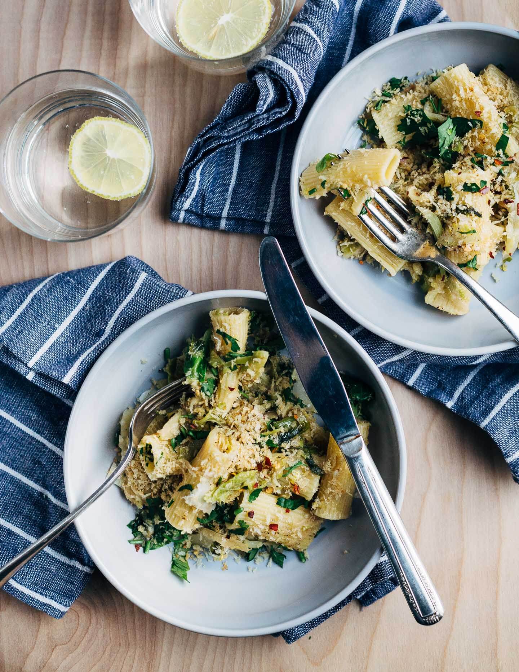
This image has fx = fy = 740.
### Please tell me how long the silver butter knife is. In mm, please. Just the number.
230

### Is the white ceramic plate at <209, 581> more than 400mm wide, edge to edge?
No

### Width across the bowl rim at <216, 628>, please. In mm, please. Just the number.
198

